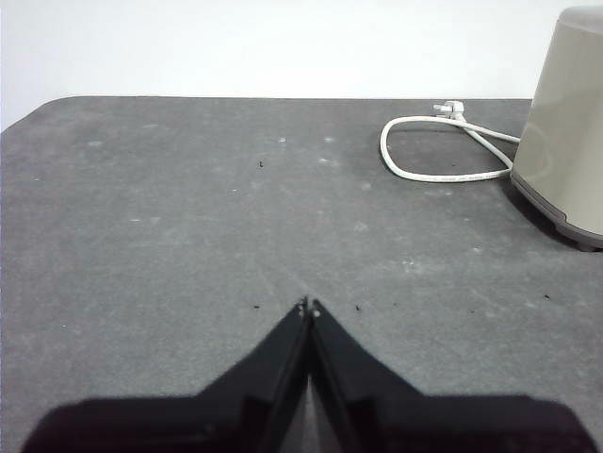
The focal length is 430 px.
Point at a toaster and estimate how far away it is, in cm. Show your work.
Position in the image: (570, 124)
Edges: (556, 24), (556, 228)
Span in the image = 228 − 24 = 204 px
True span ≈ 18.1 cm
Distance = focal length × true span / span in the image = 430 × 18.1 / 204 = 38.2 cm
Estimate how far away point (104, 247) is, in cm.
36.2
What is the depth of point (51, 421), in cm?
5.4
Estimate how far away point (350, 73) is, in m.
0.742
